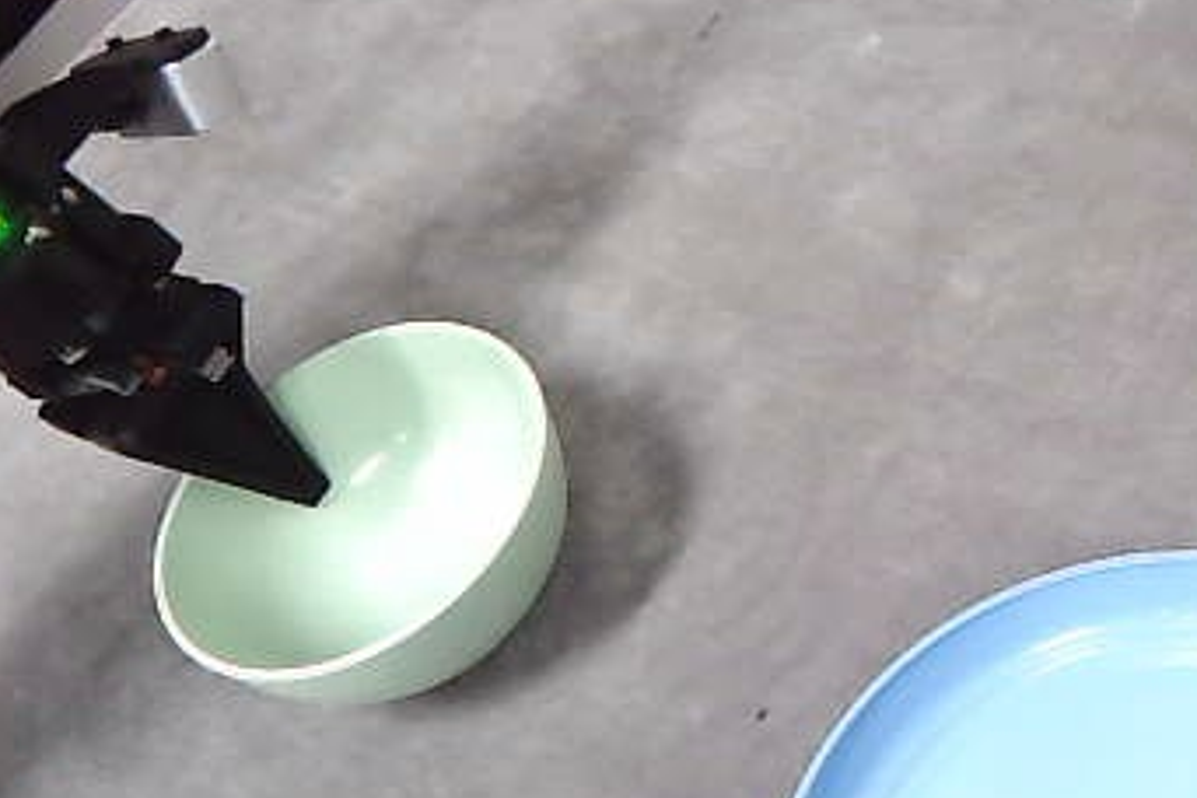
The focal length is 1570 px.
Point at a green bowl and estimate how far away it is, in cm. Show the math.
Pixel: (372, 593)
Edges: (233, 677), (524, 364)
Size in pixels = sqrt((524 - 233)^2 + (677 - 364)^2) = 427 px
True size: about 13.1 cm
Distance from the camera = focal length * true size / size in pixels = 1570 * 13.1 / 427 = 48.2 cm
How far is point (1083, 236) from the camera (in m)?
0.525
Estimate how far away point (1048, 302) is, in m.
0.515
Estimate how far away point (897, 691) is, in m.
0.427
